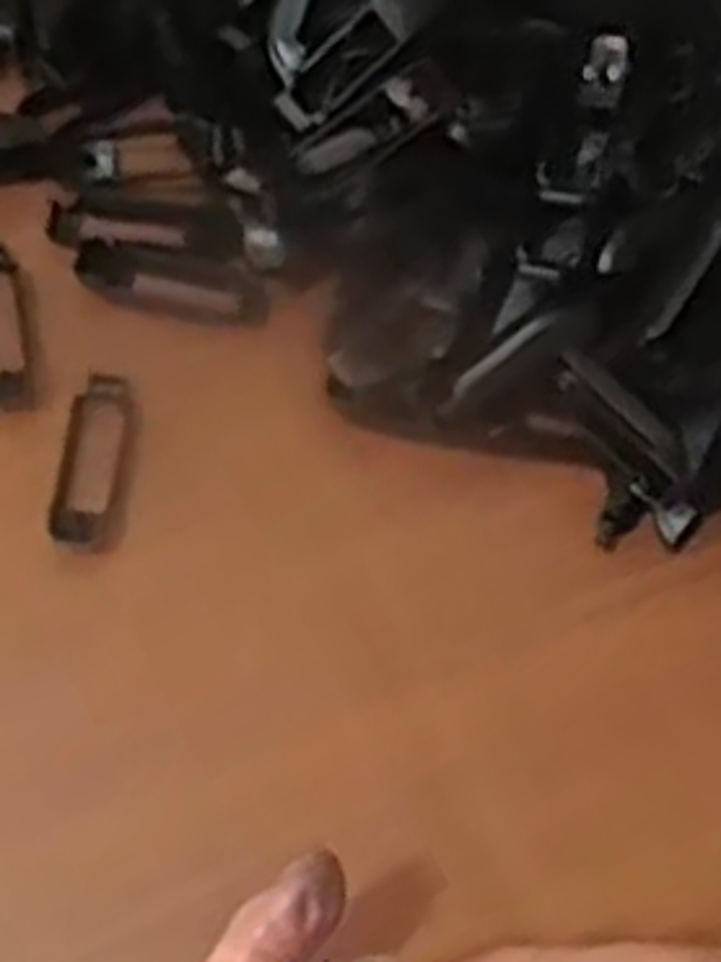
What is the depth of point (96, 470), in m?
0.431
